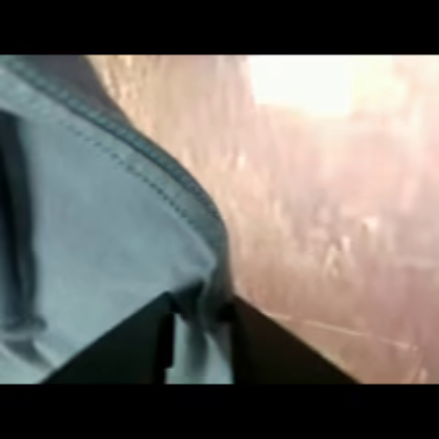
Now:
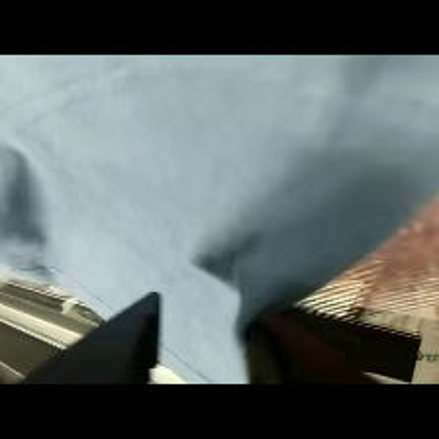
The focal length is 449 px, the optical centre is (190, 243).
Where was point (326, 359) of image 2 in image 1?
on the gripper
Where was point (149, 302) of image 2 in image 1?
on the gripper
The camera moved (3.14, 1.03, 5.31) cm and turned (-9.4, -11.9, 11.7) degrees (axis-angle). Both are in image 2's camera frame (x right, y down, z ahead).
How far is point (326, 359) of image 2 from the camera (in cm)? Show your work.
Same point in image 1: it moves with the camera, so can't triangulate
Estimated depth ≈ 14.0 cm
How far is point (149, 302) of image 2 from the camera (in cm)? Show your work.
Same point in image 1: it moves with the camera, so can't triangulate
Estimated depth ≈ 18.4 cm
